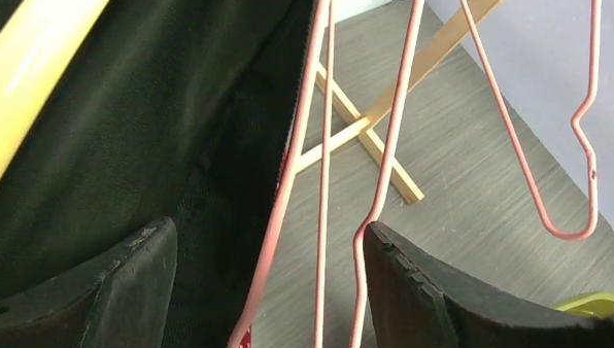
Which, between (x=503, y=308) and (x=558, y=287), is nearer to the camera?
(x=503, y=308)

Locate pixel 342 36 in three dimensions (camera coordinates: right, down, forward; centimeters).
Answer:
(6.0, -23.6, 75.8)

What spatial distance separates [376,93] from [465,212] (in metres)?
0.231

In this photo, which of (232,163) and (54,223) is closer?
(54,223)

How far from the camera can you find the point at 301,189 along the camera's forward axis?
2.026 ft

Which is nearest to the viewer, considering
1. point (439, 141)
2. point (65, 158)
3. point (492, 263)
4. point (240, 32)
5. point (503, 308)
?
point (503, 308)

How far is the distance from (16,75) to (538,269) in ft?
2.502

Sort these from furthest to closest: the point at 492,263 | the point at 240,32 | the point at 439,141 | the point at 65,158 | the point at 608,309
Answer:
the point at 439,141 → the point at 492,263 → the point at 608,309 → the point at 240,32 → the point at 65,158

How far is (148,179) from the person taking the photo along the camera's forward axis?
0.125m

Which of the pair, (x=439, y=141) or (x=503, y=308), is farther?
(x=439, y=141)

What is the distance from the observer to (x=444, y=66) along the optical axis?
81.4 cm

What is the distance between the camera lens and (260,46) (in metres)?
0.140

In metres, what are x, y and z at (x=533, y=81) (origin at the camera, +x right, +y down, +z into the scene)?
(0.400, -0.165, 0.809)

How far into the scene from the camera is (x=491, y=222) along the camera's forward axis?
711mm

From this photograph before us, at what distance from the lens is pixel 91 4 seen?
8.7 cm

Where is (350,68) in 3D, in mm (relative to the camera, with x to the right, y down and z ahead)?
(71, -175, 736)

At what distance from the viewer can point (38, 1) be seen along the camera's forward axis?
8.2 cm

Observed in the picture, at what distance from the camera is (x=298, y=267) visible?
574mm

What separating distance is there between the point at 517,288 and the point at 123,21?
701 millimetres

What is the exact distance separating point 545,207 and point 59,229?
79.7 cm

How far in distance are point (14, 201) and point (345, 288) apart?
1.711 ft

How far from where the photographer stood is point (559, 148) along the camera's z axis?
2.669 ft

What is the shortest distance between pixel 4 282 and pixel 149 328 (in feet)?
0.118
